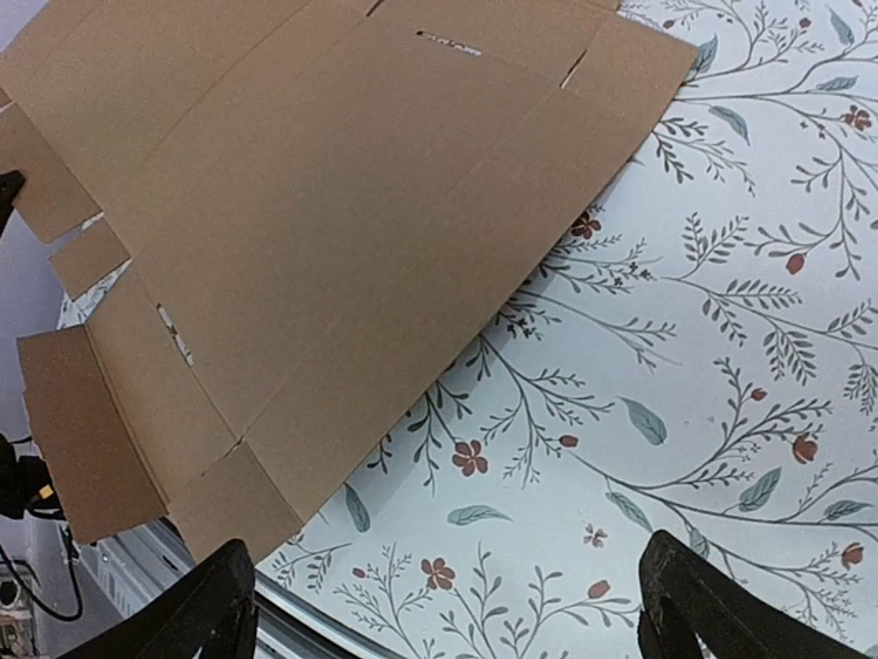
Which side of the fingers is the cardboard at pixel x=331, y=181 on, and how far over, in centimeters? -> 6.4cm left
What forward advance puts the fingertips level with the cardboard at pixel x=331, y=181, in centimeters? -> ~20.6cm
Up or down from the gripper's aim in the wrist cam: how far to the cardboard at pixel x=331, y=181, in centimeters? -> 5.6cm up
